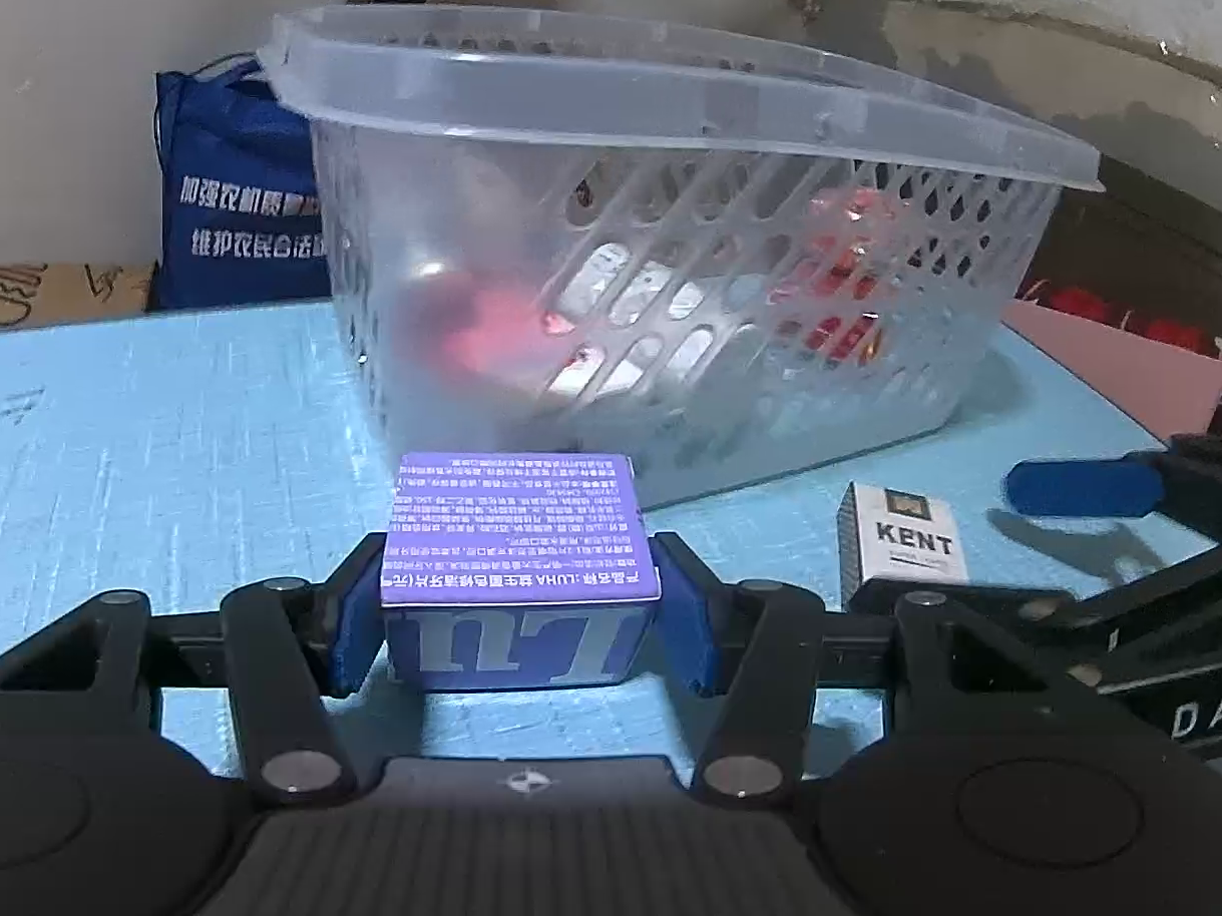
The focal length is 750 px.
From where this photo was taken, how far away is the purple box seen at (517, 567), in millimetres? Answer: About 136mm.
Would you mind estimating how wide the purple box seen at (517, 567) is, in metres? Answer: It's about 0.051m across.
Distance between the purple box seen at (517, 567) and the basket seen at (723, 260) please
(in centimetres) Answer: 8.9cm
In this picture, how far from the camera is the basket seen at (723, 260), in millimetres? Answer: Around 174mm.
